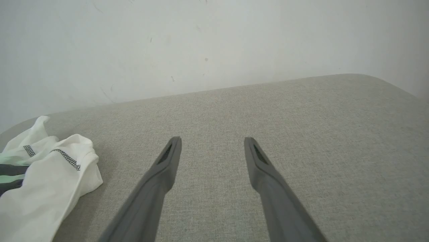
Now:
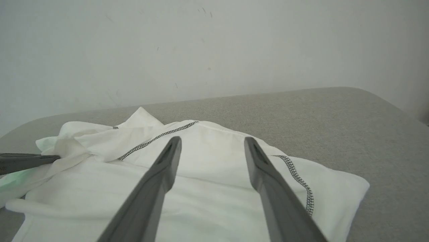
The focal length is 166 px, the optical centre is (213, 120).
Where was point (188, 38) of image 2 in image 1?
[182, 27]
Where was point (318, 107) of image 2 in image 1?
[325, 95]
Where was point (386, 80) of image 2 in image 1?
[393, 66]
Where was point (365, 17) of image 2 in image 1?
out of view
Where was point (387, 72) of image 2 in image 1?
[395, 57]
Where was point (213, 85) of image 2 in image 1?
[211, 76]
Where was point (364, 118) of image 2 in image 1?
[375, 105]
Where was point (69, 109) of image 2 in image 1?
[64, 107]
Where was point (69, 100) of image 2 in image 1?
[63, 98]
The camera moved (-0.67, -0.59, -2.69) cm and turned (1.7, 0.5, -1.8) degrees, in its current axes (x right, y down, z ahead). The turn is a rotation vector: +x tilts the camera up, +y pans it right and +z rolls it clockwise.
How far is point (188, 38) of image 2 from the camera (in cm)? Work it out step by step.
In image 1: (182, 27)
Lens distortion: small
With the camera's turn undone = (182, 27) rotated by (-1.7, -0.5, 1.8) degrees = (184, 32)
Parallax in y = 32 - 38 = -6 px, too small to triangulate
Depth ≈ 51.0 cm
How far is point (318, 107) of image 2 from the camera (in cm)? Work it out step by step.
In image 1: (325, 95)
Lens distortion: small
With the camera's turn undone = (325, 95) rotated by (-1.7, -0.5, 1.8) degrees = (323, 104)
Parallax in x = 323 - 318 = 5 px, too small to triangulate
Depth ≈ 36.7 cm
